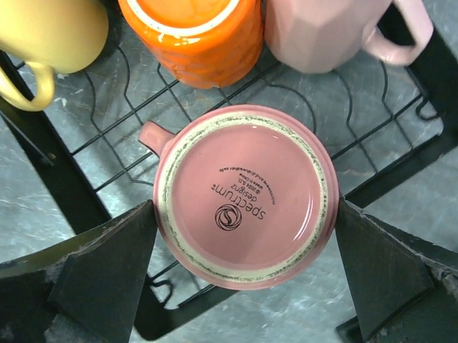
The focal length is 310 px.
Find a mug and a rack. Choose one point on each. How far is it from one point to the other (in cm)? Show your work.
Mug: at (246, 187), depth ≈ 13.6 cm
Rack: at (444, 103), depth ≈ 23.9 cm
Difference in the image plane ≈ 16.5 cm
Depth difference = 23.9 − 13.6 = 10.3 cm
Total distance = √(difference in the image plane² + depth difference²) = √(16.5² + 10.3²) = 19.5 cm
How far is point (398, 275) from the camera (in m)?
0.086
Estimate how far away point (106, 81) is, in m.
0.282
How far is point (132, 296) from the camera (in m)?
0.117
